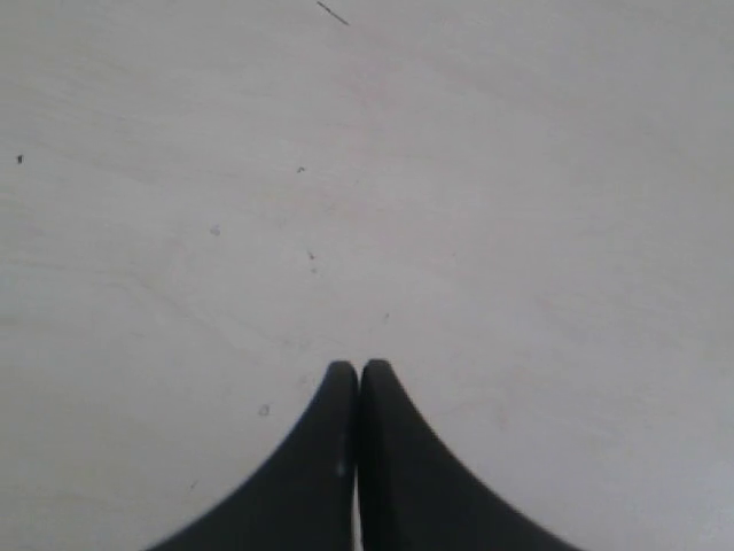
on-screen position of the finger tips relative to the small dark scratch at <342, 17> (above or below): Below.
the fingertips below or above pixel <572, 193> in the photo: Below.
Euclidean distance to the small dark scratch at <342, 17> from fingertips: 20 centimetres.
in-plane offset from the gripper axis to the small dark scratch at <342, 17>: Left by 1 centimetre, then up by 8 centimetres.
